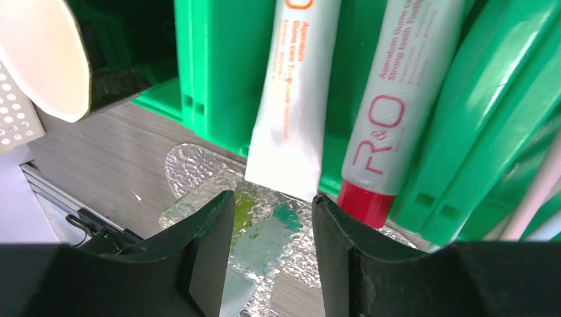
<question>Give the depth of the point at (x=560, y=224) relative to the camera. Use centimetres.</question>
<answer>12.6cm</answer>
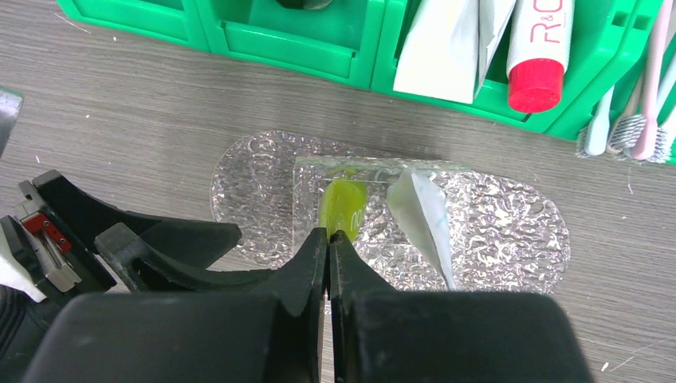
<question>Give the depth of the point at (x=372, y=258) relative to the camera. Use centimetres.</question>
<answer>28.6cm</answer>
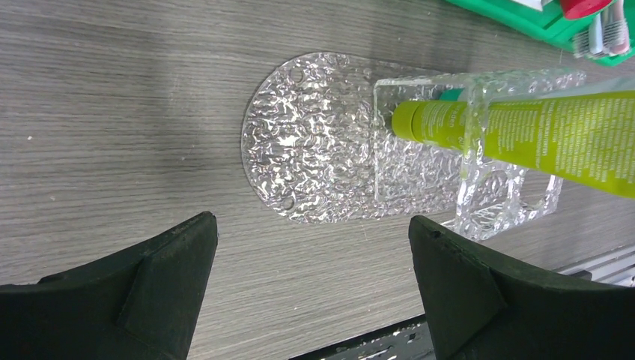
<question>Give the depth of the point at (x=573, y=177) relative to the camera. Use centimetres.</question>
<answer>14.7cm</answer>
